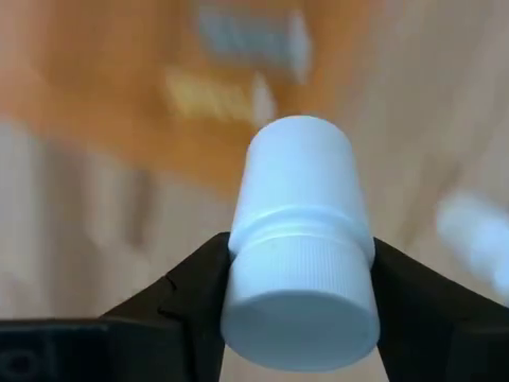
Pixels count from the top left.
Operator: Give the two-axis move, ignoring depth, that centers the gripper on the white pill bottle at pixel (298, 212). Roughly is fine.
Robot: left by 0 centimetres; up by 2 centimetres
